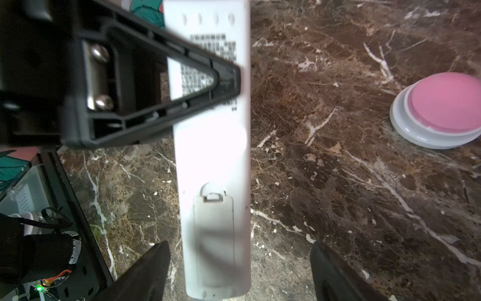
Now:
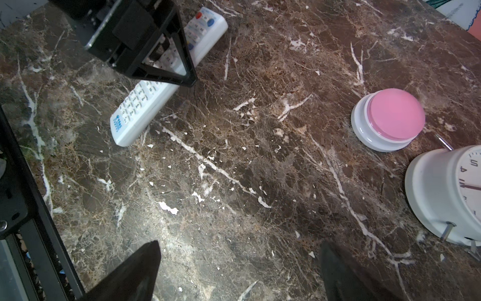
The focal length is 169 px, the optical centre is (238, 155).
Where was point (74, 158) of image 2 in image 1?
[128, 228]
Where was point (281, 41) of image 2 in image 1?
[288, 68]
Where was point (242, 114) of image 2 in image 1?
[267, 149]
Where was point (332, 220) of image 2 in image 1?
[407, 248]
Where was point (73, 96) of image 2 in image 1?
[122, 172]
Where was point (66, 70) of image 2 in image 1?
[115, 152]
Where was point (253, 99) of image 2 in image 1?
[275, 131]
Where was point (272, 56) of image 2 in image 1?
[283, 84]
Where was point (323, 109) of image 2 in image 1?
[353, 120]
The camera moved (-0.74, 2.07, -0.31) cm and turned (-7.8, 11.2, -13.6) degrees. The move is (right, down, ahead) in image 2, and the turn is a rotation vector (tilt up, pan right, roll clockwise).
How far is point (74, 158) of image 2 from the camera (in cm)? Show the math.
In image 1: (128, 228)
Lens distortion: small, but non-square pixels can throw off triangulation
Estimated depth ≈ 26.0 cm
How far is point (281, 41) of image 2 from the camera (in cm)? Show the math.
In image 1: (288, 68)
Lens distortion: small, but non-square pixels can throw off triangulation
Estimated depth ≈ 30.1 cm
